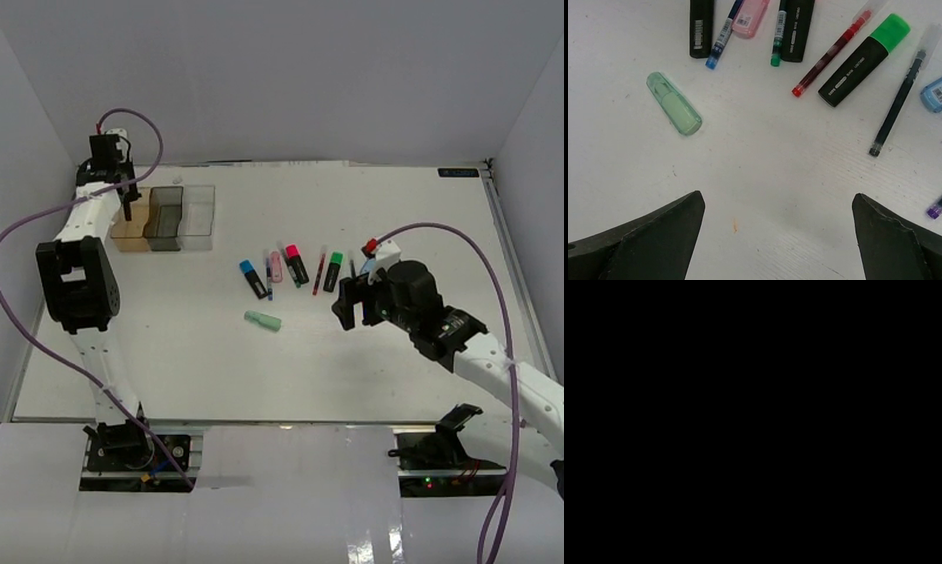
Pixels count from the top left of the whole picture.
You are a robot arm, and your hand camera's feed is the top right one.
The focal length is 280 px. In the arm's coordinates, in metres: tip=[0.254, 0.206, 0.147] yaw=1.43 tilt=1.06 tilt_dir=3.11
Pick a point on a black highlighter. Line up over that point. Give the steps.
Black highlighter: at (701, 22)
Going straight down, the gripper lands at: (806, 205)
Offset right in the image ≈ -0.112 m
Offset up in the image ≈ 0.197 m
Image right, in the arm's axes = (cos(yaw), sin(yaw)) = (cos(1.43), sin(1.43)) = (0.140, 0.990)
Image up, in the arm's axes = (-sin(yaw), cos(yaw)) = (-0.990, 0.140)
Move = offset right × image right + offset up × image up = -0.112 × (0.140, 0.990) + 0.197 × (-0.990, 0.140) = (-0.211, -0.083) m
New position = tip + move = (0.254, 0.206) + (-0.211, -0.083) = (0.043, 0.123) m
Distance to move = √((-0.211)² + (-0.083)²) = 0.227 m
Already lined up (within 0.02 m)? 0.227 ≥ 0.02, so no
